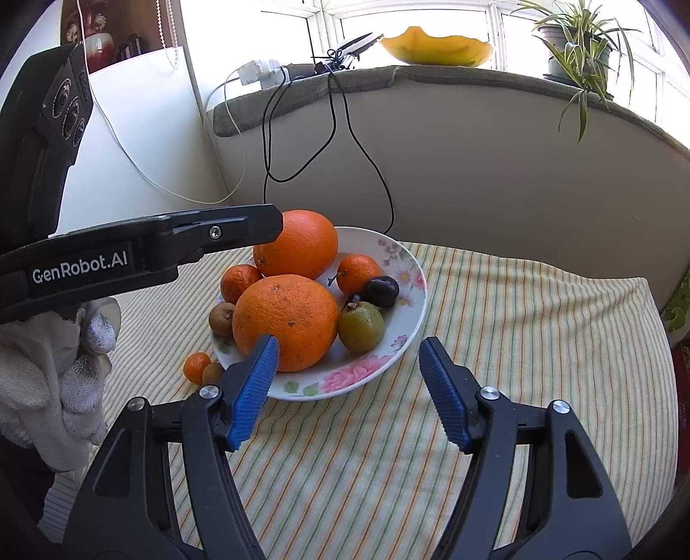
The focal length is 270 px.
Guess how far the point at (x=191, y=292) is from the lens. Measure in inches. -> 10.9 inches
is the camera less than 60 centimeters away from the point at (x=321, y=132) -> yes
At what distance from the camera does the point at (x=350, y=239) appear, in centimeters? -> 25.7 centimeters
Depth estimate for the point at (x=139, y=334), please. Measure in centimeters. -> 23.9 centimeters
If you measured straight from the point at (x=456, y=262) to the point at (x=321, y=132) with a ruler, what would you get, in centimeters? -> 32.5 centimeters
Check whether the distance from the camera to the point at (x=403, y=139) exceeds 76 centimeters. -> no
